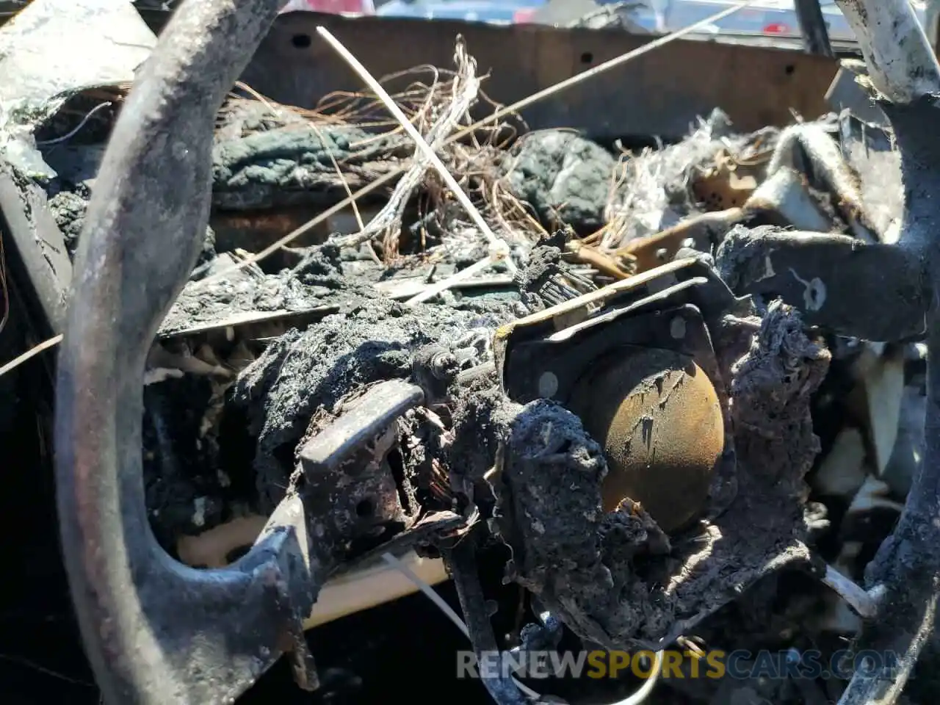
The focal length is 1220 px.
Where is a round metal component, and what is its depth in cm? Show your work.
Location: (654, 432)
Edge pixels: (626, 349), (684, 526)
Size in the image = √((684 - 626)² + (526 - 349)²) = 186 px
Actual size ≈ 7.5 cm
Depth = focal length × actual size / size in the image = 1220 × 7.5 / 186 = 49.2 cm
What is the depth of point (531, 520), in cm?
46.2
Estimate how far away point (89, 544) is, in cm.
39.5
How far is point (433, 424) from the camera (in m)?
0.517
